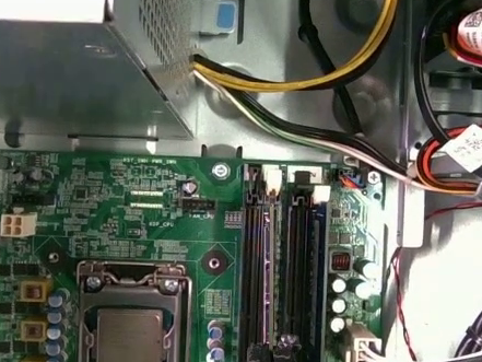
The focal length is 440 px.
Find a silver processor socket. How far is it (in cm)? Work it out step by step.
Location: (131, 345)
Opposite edges: (95, 345), (163, 345)
Size in the image = 163 - 95 = 68 px
Real size ≈ 3.1 cm
Depth = focal length * real size / size in the image = 440 * 3.1 / 68 = 20.1 cm
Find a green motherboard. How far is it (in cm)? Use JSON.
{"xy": [149, 209], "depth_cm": 20.4}
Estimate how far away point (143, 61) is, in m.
0.088
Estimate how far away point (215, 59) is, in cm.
21.6
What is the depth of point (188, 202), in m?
0.204
